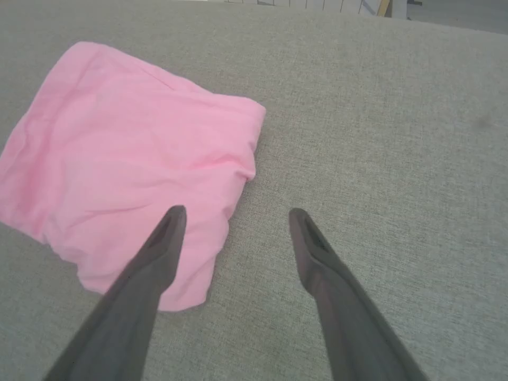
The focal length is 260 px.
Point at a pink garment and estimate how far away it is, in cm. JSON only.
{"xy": [130, 144], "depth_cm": 17.9}
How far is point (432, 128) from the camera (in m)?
0.21
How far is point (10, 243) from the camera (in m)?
0.22
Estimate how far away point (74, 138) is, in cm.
18.6
